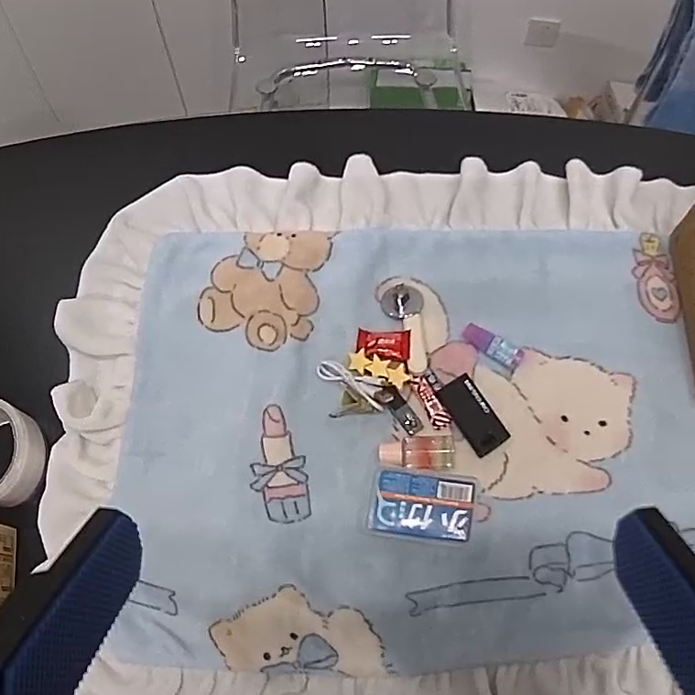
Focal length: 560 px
(1) Let me know the length of the blue card at pixel (424,516). I need it in cm.
Solution: 7.6 cm
(2) With the gripper opened to 2 cm, will the blue card at pixel (424,516) fit between the fingers? Reply YES or NO.
Solution: NO
(3) Please report the distance between the lens and the blue card at pixel (424,516). I need it in cm.
Solution: 41.3 cm
